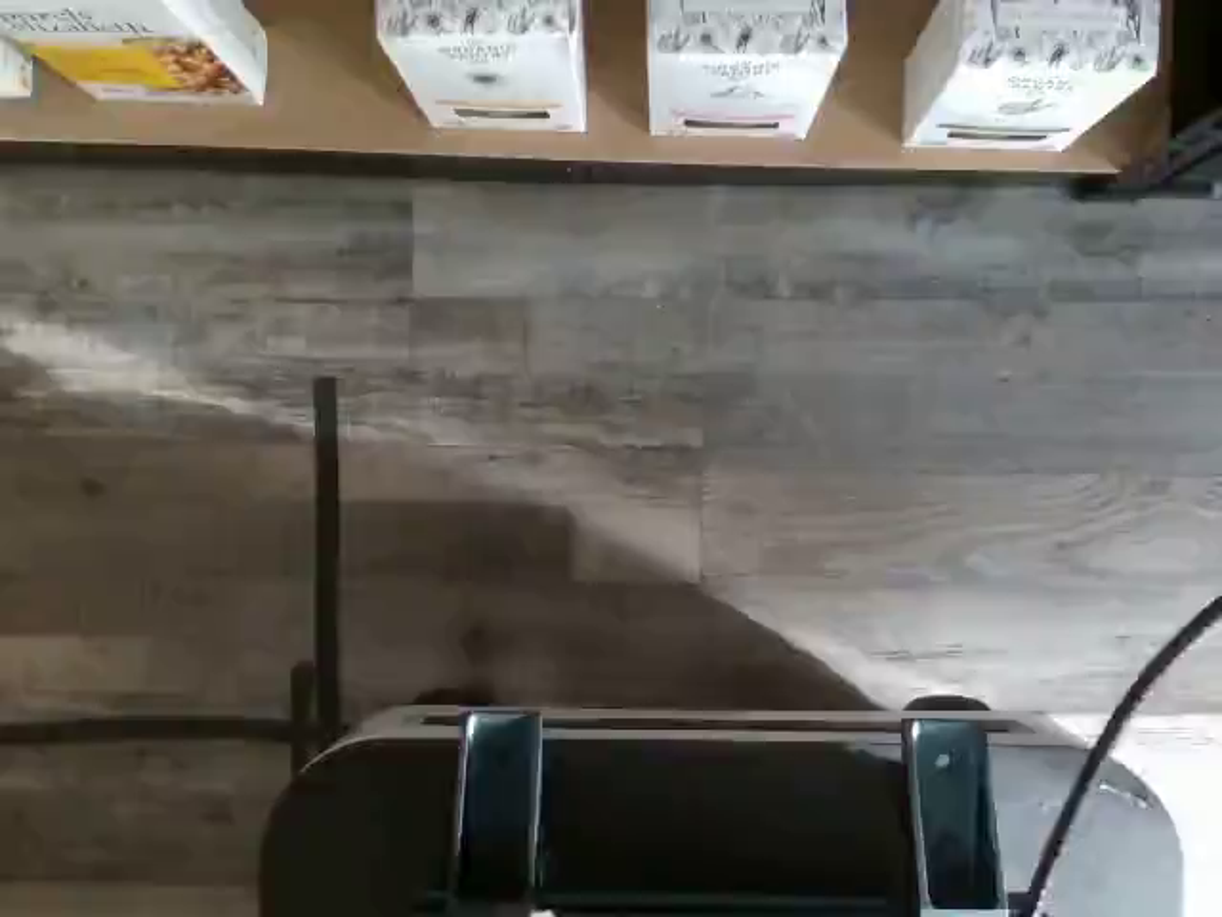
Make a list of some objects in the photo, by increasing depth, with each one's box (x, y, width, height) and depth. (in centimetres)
1. white tea box: [905, 0, 256, 151]; 71.3 cm
2. white tea box: [647, 0, 201, 139]; 72.7 cm
3. white tea box: [376, 0, 210, 132]; 76.0 cm
4. white tea box: [0, 0, 267, 103]; 79.7 cm

